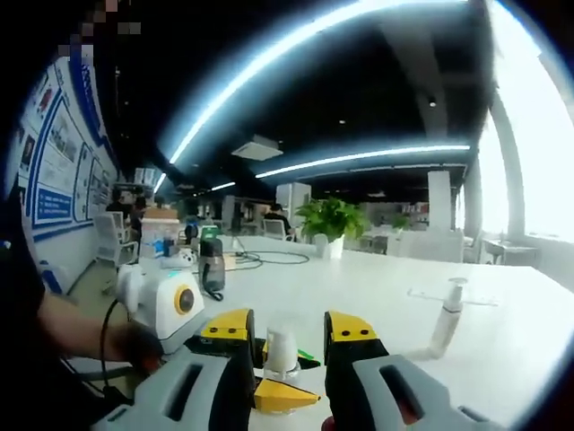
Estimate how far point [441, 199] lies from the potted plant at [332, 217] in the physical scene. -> Roughly 472.6 centimeters.
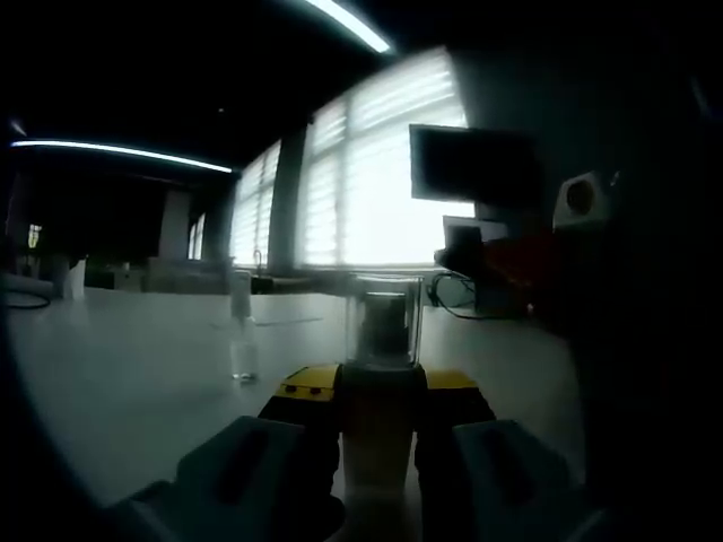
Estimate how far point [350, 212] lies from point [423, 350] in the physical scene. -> Roughly 163.9 centimeters.
